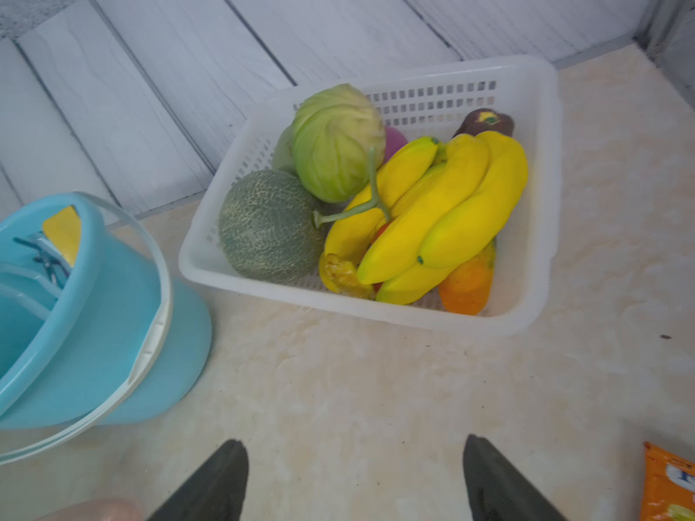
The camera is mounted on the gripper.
Only counting the approach direction, the light-blue bucket at x=30, y=371 is forward of the fingertip plane by 8.5 centimeters.
The side-to-side move that centers the gripper on the light-blue bucket at x=30, y=371 is 22.1 centimeters to the left.
